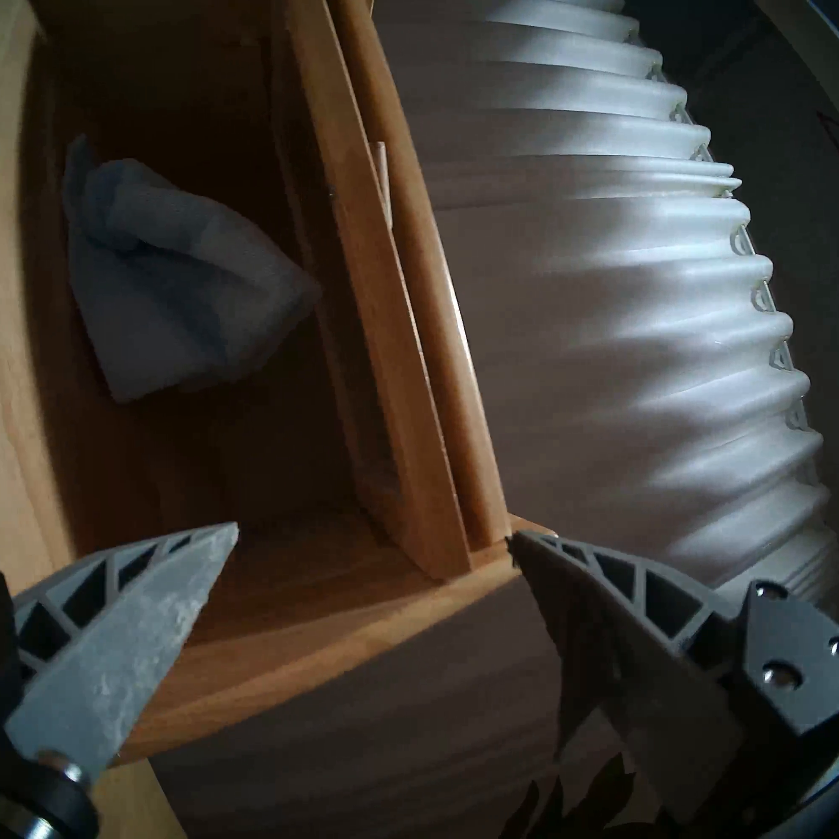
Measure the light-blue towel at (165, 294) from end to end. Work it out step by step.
Actual size ≈ 15.7 cm
Endpoints: (63, 202), (251, 372)
Size in pixels = √((251 − 63)² + (372 − 202)²) = 253 px
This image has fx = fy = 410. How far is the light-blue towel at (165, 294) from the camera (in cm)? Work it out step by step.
Distance from the camera = focal length × actual size ÷ size in pixels = 410 × 15.7 ÷ 253 = 25.4 cm
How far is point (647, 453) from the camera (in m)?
1.197
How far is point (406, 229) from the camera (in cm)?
20.7
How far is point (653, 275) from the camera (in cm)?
127.4
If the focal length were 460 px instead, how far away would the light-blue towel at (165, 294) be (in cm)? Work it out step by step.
Distance from the camera = focal length × actual size ÷ size in pixels = 460 × 15.7 ÷ 253 = 28.5 cm
